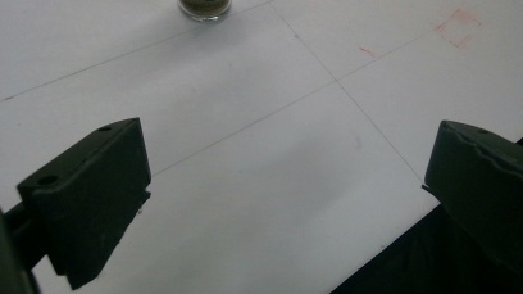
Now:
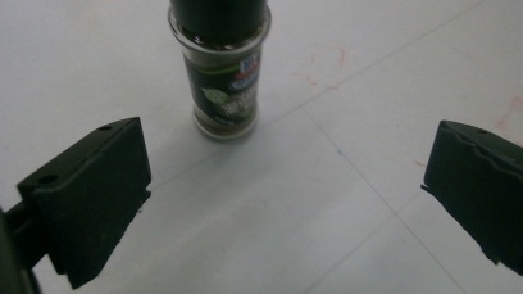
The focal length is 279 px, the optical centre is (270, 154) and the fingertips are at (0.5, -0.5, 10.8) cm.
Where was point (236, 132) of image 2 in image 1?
[212, 13]
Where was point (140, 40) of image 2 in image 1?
out of view
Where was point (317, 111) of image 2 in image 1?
[282, 6]
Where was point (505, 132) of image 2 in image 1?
[442, 34]
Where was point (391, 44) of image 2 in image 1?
out of view
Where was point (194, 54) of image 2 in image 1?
out of view
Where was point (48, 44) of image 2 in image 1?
out of view
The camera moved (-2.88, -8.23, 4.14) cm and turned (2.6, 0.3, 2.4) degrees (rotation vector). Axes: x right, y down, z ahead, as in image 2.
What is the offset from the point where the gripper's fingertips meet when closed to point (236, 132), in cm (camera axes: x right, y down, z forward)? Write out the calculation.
In image 1: (212, 13)
Lens distortion: small
Without the rotation = (212, 13) rotated by (-2.6, -0.3, -2.4) degrees = (206, 31)
Shift in y = 31 - 132 = -101 px
Pixels from centre = 31 - 154 = -123 px
Depth = (focal length · move down - pixels from centre · move ahead) / shift = (279 · (-8.23) - (-123) · 4.14) / (-101) = (-2296.17 - (-509.22)) / (-101) = -1786.95 / (-101) = 17.7 cm
Right of the camera = (x - centre x) · depth / focal length = (236 - 270) · 17.7 / 279 = -2.2 cm
Down from the camera = (y - centre y) · depth / focal length = (132 - 154) · 17.7 / 279 = -1.4 cm
Offset = (right, down, depth) - fingertips = (-2.2, -1.4, 17.7) - (0.5, -0.5, 10.8) = (-2.7, -0.9, 6.9) cm
Would the fingertips close on that exact spot? no
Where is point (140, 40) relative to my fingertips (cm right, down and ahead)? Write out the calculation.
In image 1: out of view, so can't triangulate
Estimated depth ≈ 20.7 cm
Right of the camera ≈ -9.8 cm
Down from the camera ≈ -8.5 cm
Offset = (right, down, depth) - fingertips = (-9.8, -8.5, 20.7) - (0.5, -0.5, 10.8) = (-10.3, -8.0, 9.9) cm
Would the fingertips close on that exact spot? no
